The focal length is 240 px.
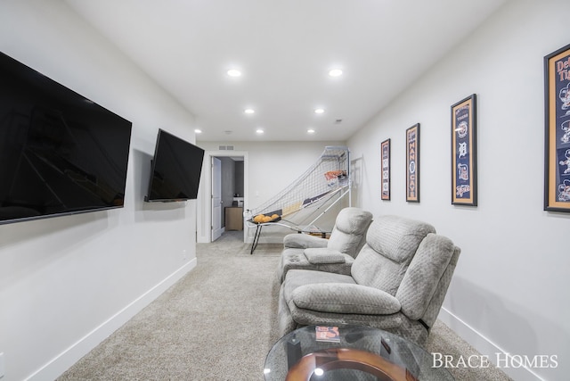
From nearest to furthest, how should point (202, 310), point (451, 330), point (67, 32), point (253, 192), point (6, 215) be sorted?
1. point (6, 215)
2. point (67, 32)
3. point (451, 330)
4. point (202, 310)
5. point (253, 192)

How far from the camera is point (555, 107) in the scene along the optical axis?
49.2 inches

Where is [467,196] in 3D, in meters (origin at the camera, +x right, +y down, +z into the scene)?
(1.39, 0.05, 1.86)

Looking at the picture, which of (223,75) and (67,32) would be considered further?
(223,75)

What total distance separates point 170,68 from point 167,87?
1.64 ft

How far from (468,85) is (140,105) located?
287cm

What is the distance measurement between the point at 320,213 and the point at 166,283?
357cm

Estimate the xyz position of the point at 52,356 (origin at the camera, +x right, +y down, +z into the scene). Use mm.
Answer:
(-1425, 1017, 1497)

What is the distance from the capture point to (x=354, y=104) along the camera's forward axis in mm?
3324

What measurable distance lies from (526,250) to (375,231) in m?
0.87

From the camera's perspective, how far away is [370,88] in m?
2.80

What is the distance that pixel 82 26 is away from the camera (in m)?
1.72

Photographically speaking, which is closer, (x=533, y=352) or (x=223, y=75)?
(x=533, y=352)

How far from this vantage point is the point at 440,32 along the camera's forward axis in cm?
181

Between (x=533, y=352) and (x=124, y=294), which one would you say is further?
(x=124, y=294)

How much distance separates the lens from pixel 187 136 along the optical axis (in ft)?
11.5

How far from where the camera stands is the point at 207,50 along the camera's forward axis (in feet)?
6.72

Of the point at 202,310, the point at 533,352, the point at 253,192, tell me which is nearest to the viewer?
the point at 533,352

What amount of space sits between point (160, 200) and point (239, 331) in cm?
147

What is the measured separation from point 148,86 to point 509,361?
3645mm

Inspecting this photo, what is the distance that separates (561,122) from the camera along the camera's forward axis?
4.01 ft

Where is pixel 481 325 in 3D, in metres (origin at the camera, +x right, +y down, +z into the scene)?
(1.39, 0.95, 1.73)

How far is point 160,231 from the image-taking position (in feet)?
9.02
